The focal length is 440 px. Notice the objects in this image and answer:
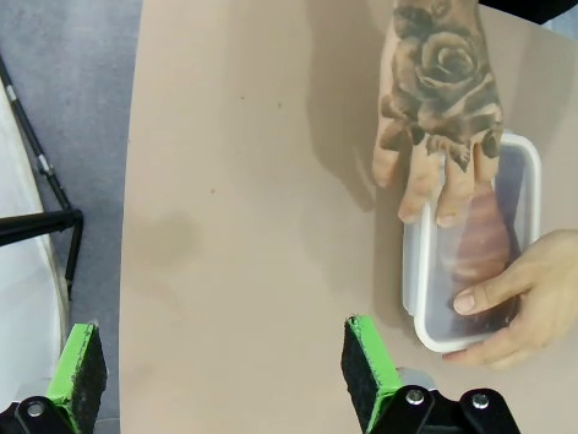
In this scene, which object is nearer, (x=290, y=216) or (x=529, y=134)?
(x=290, y=216)

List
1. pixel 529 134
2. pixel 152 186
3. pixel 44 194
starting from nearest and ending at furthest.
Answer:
pixel 152 186
pixel 529 134
pixel 44 194

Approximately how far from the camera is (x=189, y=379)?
1.256 feet

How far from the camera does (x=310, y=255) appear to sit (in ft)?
1.32

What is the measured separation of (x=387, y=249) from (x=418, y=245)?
0.03 m

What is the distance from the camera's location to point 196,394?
0.39 meters

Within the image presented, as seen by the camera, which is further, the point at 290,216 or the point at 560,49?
the point at 560,49

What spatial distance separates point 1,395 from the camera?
0.68m

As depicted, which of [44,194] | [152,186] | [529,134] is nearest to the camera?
[152,186]

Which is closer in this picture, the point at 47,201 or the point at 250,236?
the point at 250,236

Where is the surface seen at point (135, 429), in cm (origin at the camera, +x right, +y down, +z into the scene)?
(-14.2, 20.5, 37.4)

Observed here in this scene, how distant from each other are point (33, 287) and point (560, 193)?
3.710 ft

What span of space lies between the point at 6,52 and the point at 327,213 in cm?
133.8

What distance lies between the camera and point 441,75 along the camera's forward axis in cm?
27.7

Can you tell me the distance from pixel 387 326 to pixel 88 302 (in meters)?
1.12

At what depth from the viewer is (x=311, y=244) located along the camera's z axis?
15.78 inches

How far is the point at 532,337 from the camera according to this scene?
31.2cm

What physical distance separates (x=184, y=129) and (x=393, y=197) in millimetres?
203

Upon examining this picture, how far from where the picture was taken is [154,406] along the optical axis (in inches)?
14.84

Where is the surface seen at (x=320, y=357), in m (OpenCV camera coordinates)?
(0.031, 0.133, 0.408)

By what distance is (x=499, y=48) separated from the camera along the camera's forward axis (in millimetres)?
437

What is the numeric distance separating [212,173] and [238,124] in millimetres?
49

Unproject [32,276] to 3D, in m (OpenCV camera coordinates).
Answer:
(-0.663, 0.158, 1.015)
